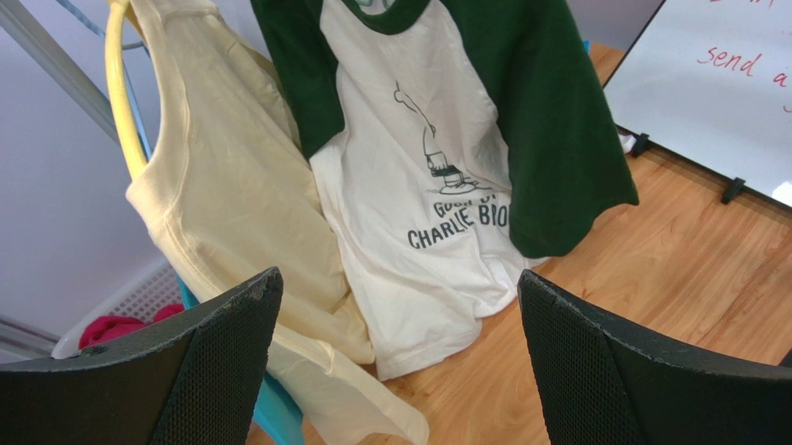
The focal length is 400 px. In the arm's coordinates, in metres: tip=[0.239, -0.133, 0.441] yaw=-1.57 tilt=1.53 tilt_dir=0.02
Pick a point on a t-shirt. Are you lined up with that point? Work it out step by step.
T-shirt: at (479, 199)
Going straight down, the gripper lands: below the image
Offset right in the image ≈ 0.024 m
Offset up in the image ≈ 0.281 m
Image right, in the arm's axes = (cos(yaw), sin(yaw)) = (cos(-1.57), sin(-1.57)) = (0.001, -1.000)
Image up, in the arm's axes = (-sin(yaw), cos(yaw)) = (1.000, 0.001)
Move = offset right × image right + offset up × image up = 0.024 × (0.001, -1.000) + 0.281 × (1.000, 0.001) = (0.281, -0.024) m
Target = tip + move = (0.239, -0.133) + (0.281, -0.024) = (0.520, -0.157) m
Length of the move = √(0.281² + (-0.024)²) = 0.282 m
Lined up (within 0.02 m)? 0.282 ≥ 0.02, so no
